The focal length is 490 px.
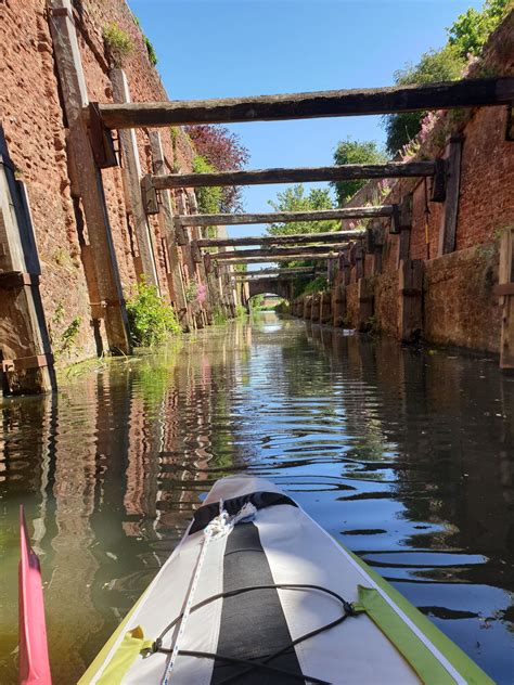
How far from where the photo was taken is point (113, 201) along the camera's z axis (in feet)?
33.5

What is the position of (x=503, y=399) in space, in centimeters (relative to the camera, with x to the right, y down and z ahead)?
(197, 45, 393)

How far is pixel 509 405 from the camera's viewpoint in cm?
372

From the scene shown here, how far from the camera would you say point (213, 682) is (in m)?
0.84

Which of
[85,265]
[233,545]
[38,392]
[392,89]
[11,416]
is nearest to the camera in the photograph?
[233,545]

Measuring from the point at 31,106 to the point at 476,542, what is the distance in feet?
24.7

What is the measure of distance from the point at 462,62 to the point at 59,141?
21.0m

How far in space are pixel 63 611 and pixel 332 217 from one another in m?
13.6

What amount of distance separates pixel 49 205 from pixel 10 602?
661 centimetres

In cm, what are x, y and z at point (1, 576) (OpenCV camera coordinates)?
(-85, 77, 163)

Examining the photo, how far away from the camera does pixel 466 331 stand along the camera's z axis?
6980mm

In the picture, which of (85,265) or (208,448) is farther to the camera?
(85,265)

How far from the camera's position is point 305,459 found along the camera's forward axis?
8.89ft

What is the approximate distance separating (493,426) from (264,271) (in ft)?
100

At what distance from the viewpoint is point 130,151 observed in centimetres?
1103

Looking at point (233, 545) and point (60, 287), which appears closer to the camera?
point (233, 545)

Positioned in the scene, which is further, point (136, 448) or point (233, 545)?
point (136, 448)

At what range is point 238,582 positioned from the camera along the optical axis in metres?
1.16

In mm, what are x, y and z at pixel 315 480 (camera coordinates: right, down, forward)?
(279, 665, 2369)

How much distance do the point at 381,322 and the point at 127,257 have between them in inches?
236

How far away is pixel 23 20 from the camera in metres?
6.73

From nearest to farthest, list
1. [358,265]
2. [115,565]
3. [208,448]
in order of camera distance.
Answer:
[115,565], [208,448], [358,265]

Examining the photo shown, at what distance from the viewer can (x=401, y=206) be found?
40.7 ft
